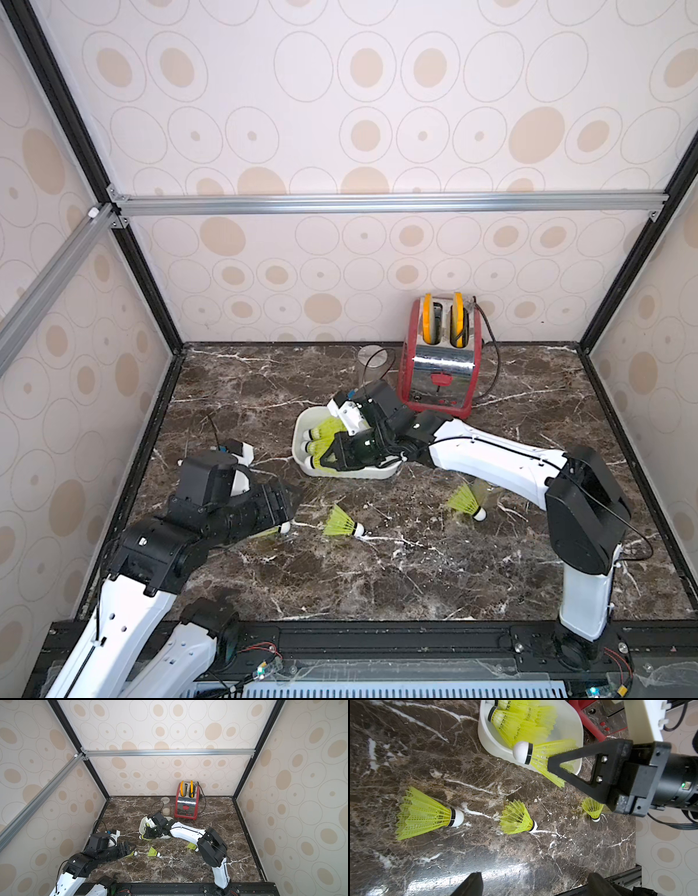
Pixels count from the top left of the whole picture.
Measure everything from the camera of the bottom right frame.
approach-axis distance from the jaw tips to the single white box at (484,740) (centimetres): 19.1
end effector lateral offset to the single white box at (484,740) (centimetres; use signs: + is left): 8.3
